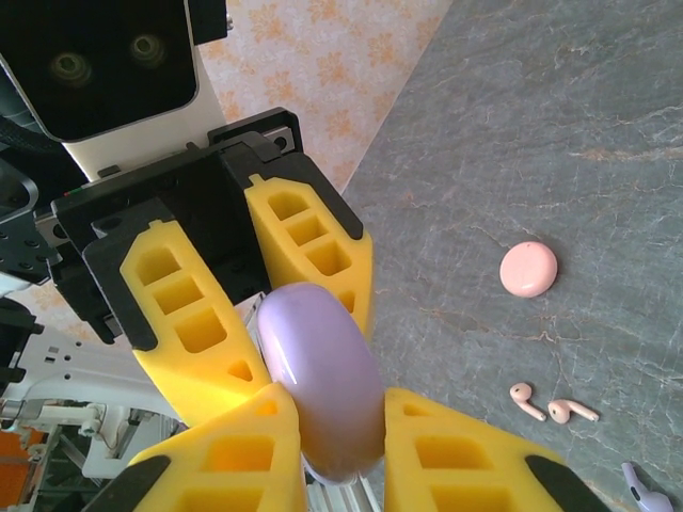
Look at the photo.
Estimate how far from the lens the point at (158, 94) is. Roughly 11.5cm from the viewpoint.
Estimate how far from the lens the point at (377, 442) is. Roughly 8.5cm from the viewpoint.
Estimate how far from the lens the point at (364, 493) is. Roughly 44.4cm from the viewpoint.
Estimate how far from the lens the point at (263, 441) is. Roughly 7.0cm from the viewpoint.
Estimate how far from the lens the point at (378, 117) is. Roughly 76.7cm from the viewpoint.
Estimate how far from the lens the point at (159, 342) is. Roughly 9.8cm from the viewpoint.
